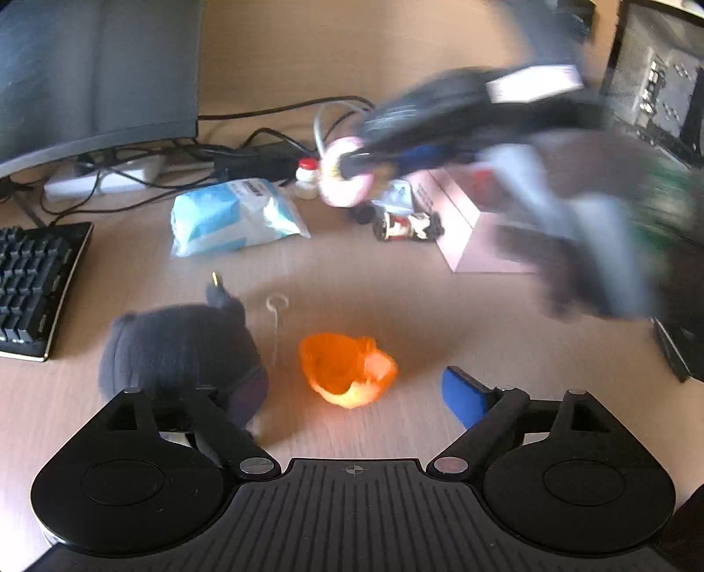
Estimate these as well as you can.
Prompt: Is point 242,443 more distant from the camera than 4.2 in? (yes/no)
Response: No.

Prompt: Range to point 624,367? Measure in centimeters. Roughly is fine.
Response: About 25 cm.

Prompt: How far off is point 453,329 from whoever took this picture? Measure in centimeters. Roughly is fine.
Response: Close to 26 cm.

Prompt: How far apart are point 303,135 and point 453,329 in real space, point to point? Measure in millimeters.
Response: Approximately 327 mm.

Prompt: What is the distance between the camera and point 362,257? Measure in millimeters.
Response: Approximately 305 mm.

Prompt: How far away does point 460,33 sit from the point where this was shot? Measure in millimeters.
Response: Roughly 331 mm from the viewpoint.

